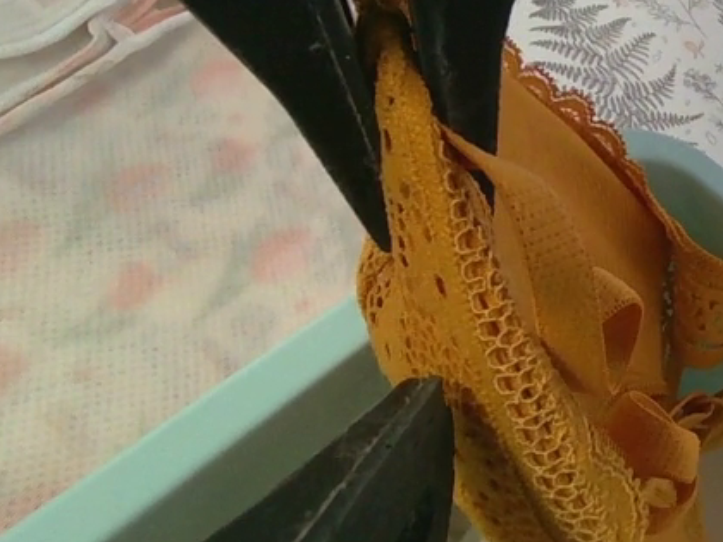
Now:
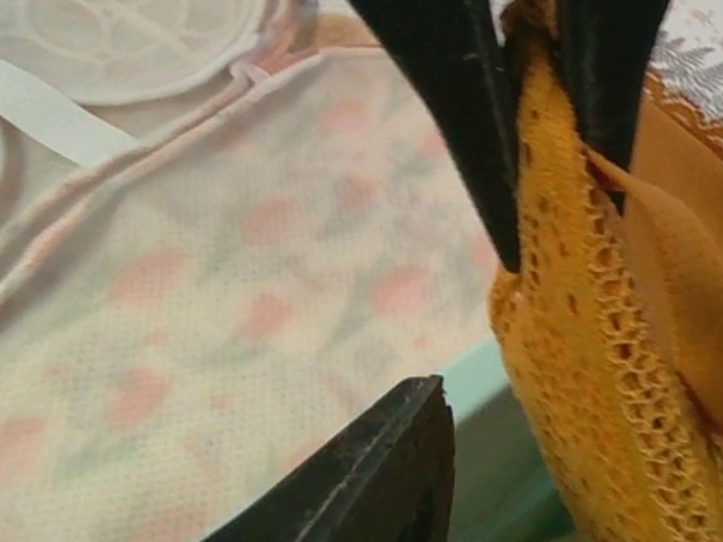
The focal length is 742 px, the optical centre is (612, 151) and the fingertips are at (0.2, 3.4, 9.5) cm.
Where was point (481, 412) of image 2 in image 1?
[337, 368]
